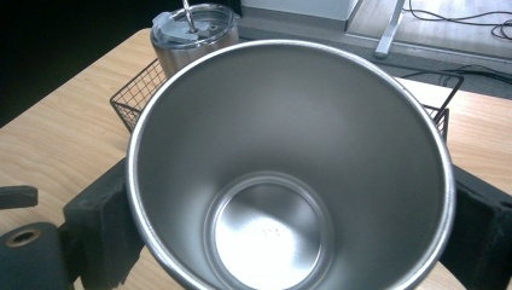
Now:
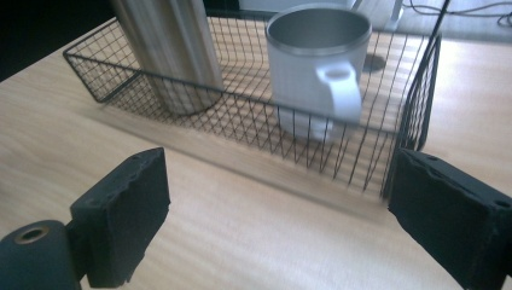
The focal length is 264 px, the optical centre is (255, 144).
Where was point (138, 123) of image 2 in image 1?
hidden
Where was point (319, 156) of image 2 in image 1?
hidden
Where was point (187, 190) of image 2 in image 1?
hidden
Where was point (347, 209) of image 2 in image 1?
hidden
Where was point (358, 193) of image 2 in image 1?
hidden
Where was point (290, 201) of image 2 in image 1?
hidden
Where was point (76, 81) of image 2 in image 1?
[107, 110]
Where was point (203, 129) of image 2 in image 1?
hidden
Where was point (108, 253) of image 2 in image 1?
on the gripper
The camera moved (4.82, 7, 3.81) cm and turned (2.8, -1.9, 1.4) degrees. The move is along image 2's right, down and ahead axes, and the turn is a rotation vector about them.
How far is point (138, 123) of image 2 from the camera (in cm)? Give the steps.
Same point in image 1: hidden, so can't triangulate
Estimated depth ≈ 32.5 cm
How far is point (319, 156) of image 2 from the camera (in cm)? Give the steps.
Same point in image 1: hidden, so can't triangulate
Estimated depth ≈ 25.7 cm
